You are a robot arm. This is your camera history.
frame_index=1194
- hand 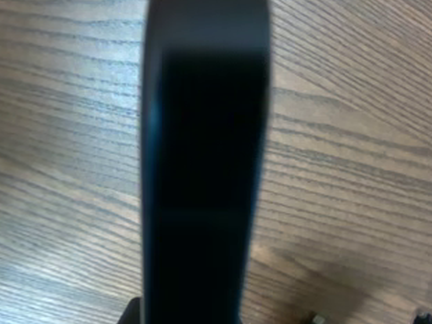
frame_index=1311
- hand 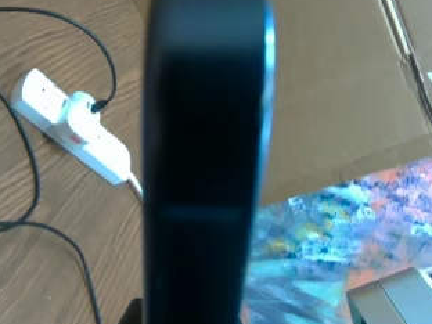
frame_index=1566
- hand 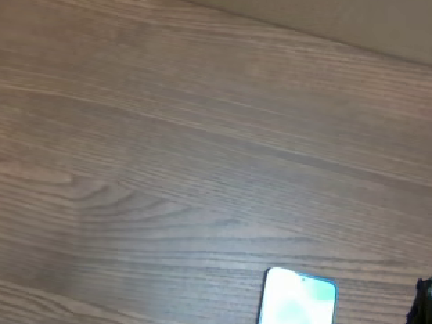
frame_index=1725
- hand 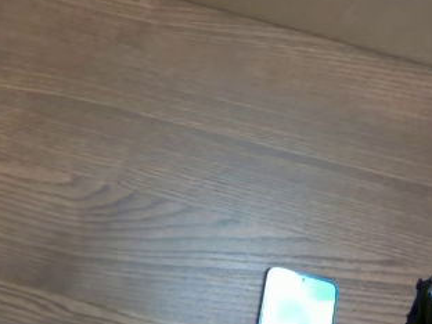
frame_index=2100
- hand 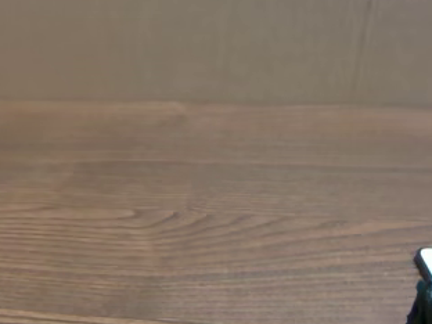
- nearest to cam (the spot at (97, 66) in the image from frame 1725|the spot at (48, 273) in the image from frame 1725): The spot at (48, 273) in the image from frame 1725.
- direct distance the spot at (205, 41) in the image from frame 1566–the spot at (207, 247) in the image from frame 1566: 0.251 metres.
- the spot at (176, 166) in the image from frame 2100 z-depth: 0.475 metres.
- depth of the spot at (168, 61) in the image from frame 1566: 0.539 metres.
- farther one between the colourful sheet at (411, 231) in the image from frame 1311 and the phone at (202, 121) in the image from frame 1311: The colourful sheet.
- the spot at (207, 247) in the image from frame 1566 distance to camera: 0.481 metres.
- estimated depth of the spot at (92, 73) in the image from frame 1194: 0.272 metres.
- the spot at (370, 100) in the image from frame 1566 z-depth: 0.575 metres.
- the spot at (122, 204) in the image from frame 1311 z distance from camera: 0.661 metres.
